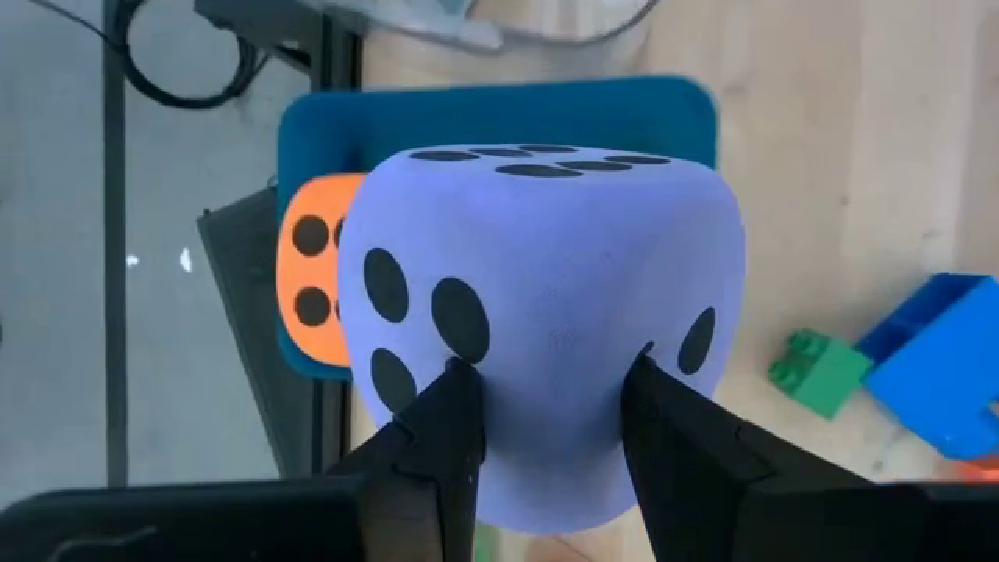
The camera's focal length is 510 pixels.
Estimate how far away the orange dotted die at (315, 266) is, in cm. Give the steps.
Physical size ≈ 7.5 cm
Endpoints: (308, 356), (323, 177)
Apparent size = √((323 − 308)² + (356 − 177)²) = 180 px
Distance = focal length × physical size / apparent size = 510 × 7.5 / 180 = 21.2 cm
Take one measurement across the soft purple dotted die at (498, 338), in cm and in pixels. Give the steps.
Physical size ≈ 9.5 cm
Endpoints: (345, 338), (731, 338)
Apparent size = 731 − 345 = 386 px
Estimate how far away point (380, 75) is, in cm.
28.3
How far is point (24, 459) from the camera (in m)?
1.510
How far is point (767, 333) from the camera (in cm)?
24.8
